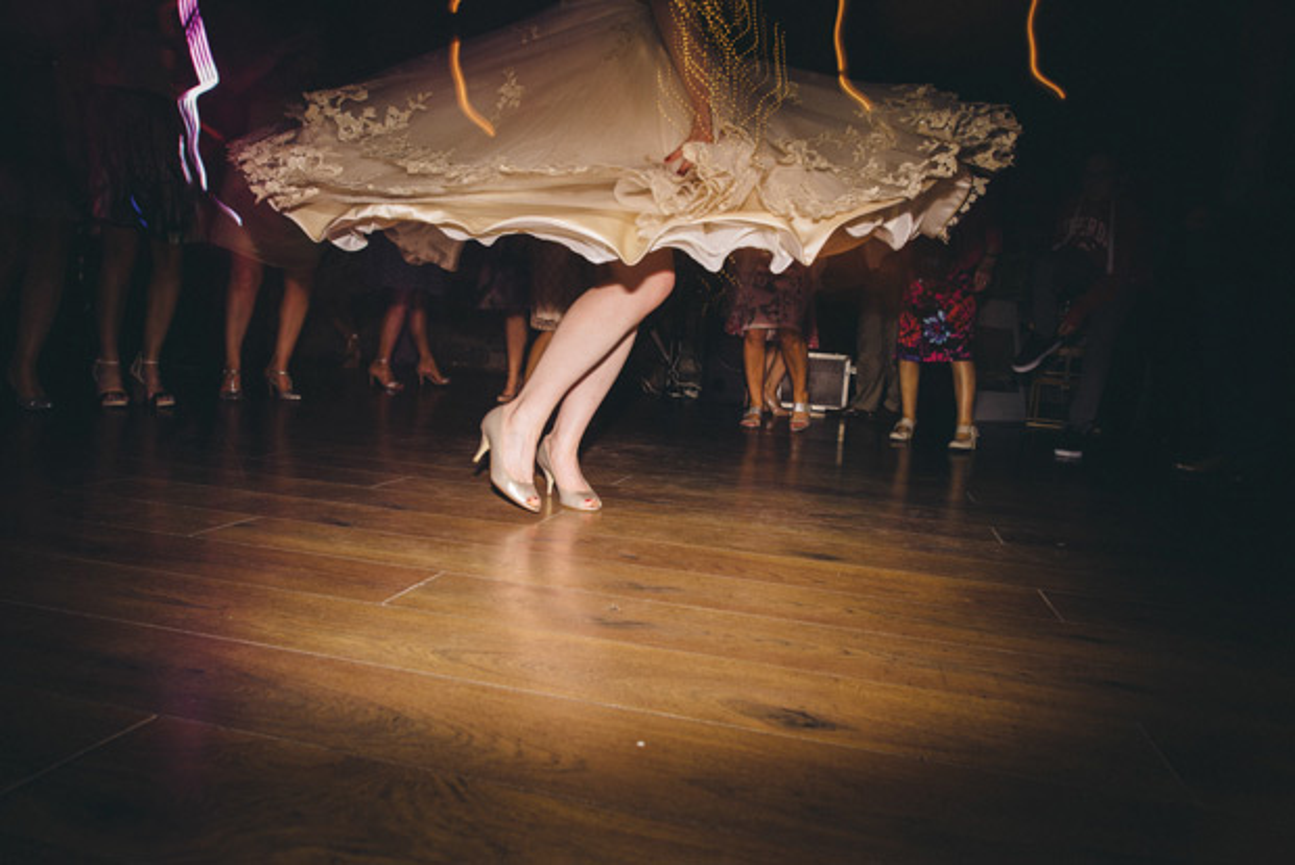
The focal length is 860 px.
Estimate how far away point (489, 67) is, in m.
1.814
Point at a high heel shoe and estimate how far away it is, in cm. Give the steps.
Position in the image: (498, 471)
Opposite edges: (483, 418), (533, 512)
Apparent span = sqrt((533 - 483)^2 + (512 - 418)^2) = 106 px
Physical span ≈ 20.1 cm
Depth = focal length * physical span / apparent span = 860 * 20.1 / 106 = 163.1 cm
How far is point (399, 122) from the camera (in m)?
1.732
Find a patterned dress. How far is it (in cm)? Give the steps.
Position in the image: (938, 304)
Opposite edges: (930, 362), (947, 249)
Apparent span = sqrt((947 - 930)^2 + (362 - 249)^2) = 114 px
Physical span ≈ 41.5 cm
Depth = focal length * physical span / apparent span = 860 * 41.5 / 114 = 313.1 cm
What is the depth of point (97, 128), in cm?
253.4
